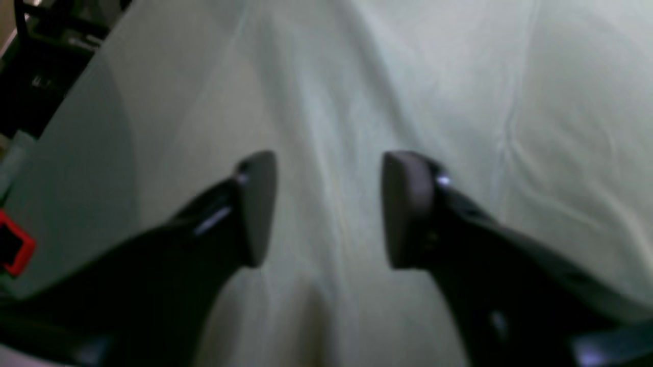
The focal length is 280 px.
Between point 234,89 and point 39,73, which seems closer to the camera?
point 234,89

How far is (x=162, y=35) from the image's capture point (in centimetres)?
23.9

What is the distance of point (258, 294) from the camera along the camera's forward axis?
18.2 cm

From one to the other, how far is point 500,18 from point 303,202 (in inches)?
9.24

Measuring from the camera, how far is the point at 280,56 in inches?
9.14

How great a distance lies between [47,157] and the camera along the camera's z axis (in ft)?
0.690

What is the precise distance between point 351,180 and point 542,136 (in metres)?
0.149

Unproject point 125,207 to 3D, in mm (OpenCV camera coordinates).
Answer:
(-150, 15, 199)

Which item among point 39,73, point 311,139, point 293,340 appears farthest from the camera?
point 39,73

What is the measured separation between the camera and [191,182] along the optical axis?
0.204 m

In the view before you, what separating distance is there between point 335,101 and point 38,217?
0.236 metres

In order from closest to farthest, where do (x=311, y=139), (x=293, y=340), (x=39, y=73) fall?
(x=293, y=340), (x=311, y=139), (x=39, y=73)

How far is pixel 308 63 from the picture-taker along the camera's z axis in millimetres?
230

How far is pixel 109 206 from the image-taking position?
0.200m

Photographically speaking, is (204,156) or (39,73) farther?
(39,73)

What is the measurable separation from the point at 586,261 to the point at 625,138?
10.5 cm

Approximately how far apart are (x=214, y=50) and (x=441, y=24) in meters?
0.197

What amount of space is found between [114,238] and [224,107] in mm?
123

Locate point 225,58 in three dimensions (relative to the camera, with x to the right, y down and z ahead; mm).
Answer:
(-90, -108, 233)

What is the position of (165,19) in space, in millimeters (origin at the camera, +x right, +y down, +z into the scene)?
(-148, -149, 244)

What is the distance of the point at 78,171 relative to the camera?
207 mm

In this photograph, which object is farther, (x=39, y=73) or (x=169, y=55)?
(x=39, y=73)

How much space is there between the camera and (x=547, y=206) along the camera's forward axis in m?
0.193
